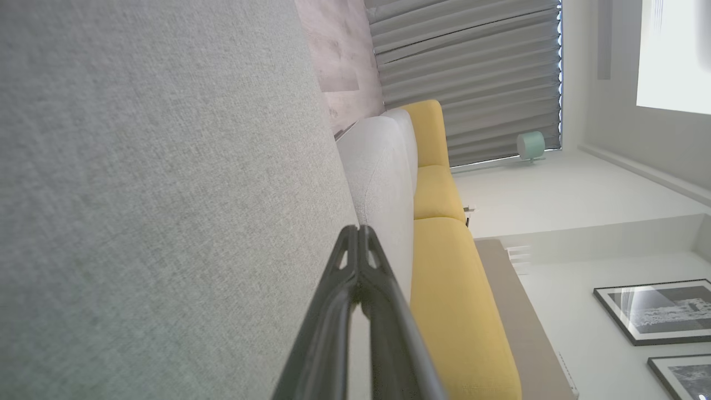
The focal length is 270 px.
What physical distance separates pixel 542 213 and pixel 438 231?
3.481ft

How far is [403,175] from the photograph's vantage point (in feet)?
3.769

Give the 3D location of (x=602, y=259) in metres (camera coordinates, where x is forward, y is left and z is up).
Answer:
(1.791, -1.688, -0.326)

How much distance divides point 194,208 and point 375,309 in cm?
11.4

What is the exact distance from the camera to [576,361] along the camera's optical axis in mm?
1254

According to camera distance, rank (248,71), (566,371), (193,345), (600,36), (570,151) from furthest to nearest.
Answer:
1. (570,151)
2. (600,36)
3. (566,371)
4. (248,71)
5. (193,345)

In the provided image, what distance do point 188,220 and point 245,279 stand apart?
1.98 inches

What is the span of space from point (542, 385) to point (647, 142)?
259.5 centimetres

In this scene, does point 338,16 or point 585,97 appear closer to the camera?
point 338,16

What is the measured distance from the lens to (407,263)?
0.930m

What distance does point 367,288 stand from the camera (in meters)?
0.074

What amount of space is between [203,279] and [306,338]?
102 millimetres

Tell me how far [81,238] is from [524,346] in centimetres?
143.4

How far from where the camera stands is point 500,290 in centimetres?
145.3

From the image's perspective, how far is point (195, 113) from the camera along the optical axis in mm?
147

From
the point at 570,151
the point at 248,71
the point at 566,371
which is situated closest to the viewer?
the point at 248,71

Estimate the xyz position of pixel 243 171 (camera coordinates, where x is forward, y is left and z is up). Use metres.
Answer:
(0.175, 0.072, 0.026)

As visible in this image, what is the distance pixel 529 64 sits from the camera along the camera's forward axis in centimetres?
297.6

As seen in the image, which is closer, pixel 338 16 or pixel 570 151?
pixel 338 16

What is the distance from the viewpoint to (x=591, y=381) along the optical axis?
1.162m

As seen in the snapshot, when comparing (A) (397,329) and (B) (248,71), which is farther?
(B) (248,71)

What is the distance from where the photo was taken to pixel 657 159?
86.02 inches

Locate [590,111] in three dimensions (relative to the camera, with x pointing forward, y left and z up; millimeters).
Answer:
(2959, -2659, 1125)
